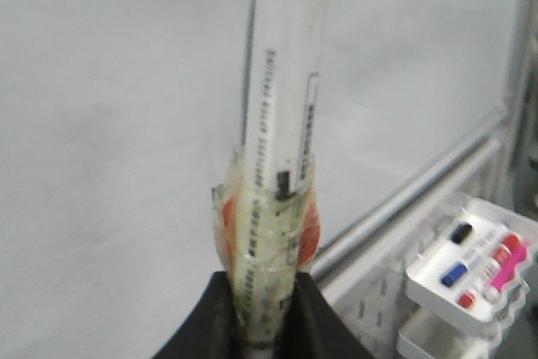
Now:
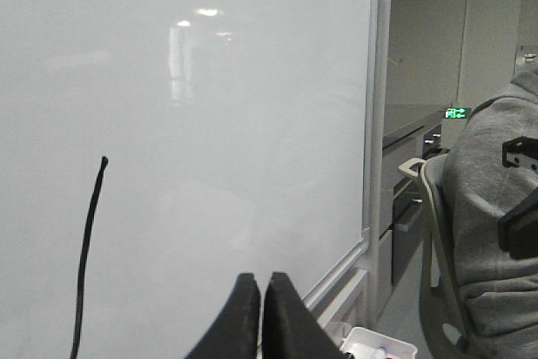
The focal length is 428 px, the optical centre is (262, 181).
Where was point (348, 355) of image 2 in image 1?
[467, 225]
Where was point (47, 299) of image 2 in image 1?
[222, 112]
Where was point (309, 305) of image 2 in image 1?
[440, 168]
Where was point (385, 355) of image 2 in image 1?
[507, 230]
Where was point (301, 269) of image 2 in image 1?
[438, 131]
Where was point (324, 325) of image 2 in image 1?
[449, 192]
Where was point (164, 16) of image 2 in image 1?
out of view
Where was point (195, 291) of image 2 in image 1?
[340, 132]
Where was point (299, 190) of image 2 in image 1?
[450, 40]
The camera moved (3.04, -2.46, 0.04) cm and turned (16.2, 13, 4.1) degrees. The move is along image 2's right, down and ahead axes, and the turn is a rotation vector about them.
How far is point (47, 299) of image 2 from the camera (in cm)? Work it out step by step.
Match in image 1: (222, 112)
Lens distortion: small
Corrected for the turn = (222, 112) rotated by (-16.2, -13, -4.1) degrees = (119, 241)
Parallax in x = 119 - 47 = 72 px
Pixels from centre = 119 - 262 = -143 px
Depth = (focal length * move right - pixels from centre * move ahead) / parallax = (428 * 3.04 - (-143) * 0.04) / 72 = (1301.12 - (-5.72)) / 72 = 1306.84 / 72 = 18.2 cm
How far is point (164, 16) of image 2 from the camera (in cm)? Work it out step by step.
Match in image 1: out of view, so can't triangulate
Depth ~ 23.7 cm
